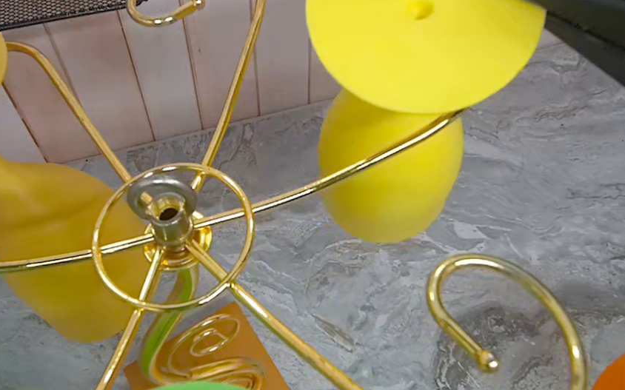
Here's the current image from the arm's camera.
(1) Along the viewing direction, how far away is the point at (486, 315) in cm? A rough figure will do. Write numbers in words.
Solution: Fifty centimetres
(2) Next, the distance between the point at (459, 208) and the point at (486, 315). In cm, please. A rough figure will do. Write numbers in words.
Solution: Twelve centimetres
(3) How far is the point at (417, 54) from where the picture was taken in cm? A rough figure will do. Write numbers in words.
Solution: Seventeen centimetres
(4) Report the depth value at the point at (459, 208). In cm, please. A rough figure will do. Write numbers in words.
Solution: Fifty-seven centimetres
